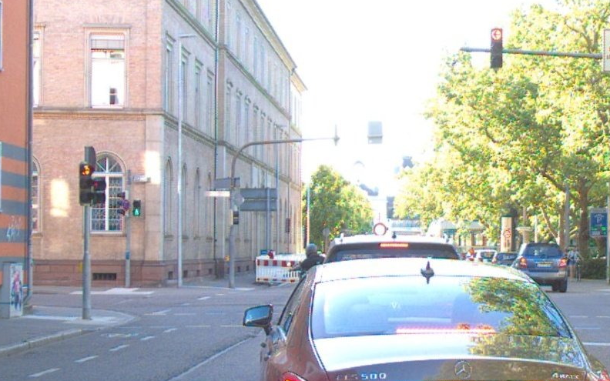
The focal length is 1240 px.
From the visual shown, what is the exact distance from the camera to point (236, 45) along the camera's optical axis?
6191 centimetres

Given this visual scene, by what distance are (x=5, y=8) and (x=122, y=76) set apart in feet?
63.0

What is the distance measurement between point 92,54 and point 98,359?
28.6 m

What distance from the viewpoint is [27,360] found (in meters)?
18.1

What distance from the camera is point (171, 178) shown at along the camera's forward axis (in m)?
47.5

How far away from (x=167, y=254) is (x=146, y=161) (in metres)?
3.46

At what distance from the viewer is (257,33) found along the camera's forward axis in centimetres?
7018

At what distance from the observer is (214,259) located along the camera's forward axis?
56400 millimetres

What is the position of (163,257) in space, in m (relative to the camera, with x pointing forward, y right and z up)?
(44.93, -4.98, -2.28)

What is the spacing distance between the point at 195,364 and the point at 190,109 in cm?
3459

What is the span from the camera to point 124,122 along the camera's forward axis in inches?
1779

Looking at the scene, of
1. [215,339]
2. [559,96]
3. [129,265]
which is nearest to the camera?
[215,339]

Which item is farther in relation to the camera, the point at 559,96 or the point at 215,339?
the point at 559,96

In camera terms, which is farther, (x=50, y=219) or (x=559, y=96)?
(x=559, y=96)

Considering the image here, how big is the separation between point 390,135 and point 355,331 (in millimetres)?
41920

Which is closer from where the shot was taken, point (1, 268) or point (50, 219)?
point (1, 268)

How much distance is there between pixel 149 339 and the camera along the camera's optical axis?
70.8 ft

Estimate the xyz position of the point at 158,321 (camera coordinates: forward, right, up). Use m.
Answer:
(26.73, -3.08, -2.66)

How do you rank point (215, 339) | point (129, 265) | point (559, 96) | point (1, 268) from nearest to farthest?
point (215, 339) < point (1, 268) < point (129, 265) < point (559, 96)

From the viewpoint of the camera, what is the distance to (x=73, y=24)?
45511 mm

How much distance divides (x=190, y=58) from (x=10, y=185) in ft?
81.1

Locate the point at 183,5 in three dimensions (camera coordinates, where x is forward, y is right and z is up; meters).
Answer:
(49.54, -4.65, 6.87)

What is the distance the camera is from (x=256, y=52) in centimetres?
6998
